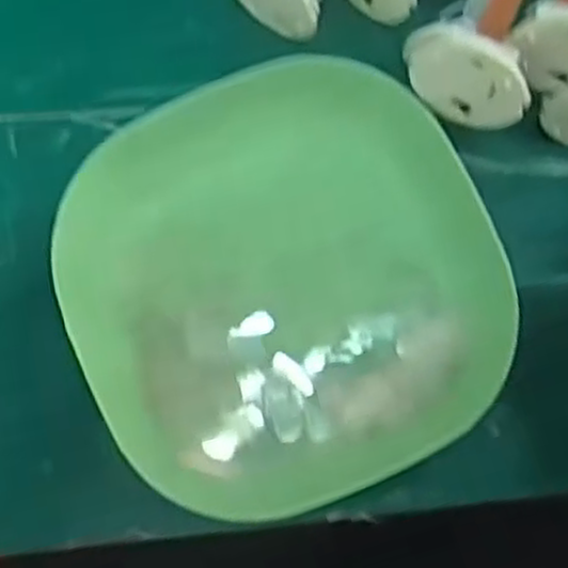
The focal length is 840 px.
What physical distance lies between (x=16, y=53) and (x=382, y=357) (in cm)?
18.6

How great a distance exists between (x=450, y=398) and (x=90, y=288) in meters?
0.129

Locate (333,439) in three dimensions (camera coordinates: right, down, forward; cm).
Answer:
(1.7, 5.4, 29.3)

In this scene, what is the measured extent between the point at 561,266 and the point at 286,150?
0.111 metres

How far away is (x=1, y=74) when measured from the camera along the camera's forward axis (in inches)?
13.02

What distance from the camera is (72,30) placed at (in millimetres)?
333

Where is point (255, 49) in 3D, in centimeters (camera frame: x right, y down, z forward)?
(-1.1, -9.0, 32.5)

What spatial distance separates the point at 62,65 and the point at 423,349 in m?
0.178

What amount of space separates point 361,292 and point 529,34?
4.11 inches

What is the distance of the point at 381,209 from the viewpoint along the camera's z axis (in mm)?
302

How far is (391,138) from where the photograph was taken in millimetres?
294

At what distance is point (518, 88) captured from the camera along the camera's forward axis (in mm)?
264

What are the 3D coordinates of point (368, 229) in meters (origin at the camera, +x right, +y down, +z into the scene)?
(0.031, -0.020, 0.305)

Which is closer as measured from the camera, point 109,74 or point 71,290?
point 71,290

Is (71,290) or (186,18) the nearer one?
(71,290)

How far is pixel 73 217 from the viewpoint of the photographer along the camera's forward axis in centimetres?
28.9

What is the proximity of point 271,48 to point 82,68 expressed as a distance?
0.245ft

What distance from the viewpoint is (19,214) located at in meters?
0.317

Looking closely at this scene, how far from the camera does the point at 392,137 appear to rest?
0.964 feet

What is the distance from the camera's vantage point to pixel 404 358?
0.296m
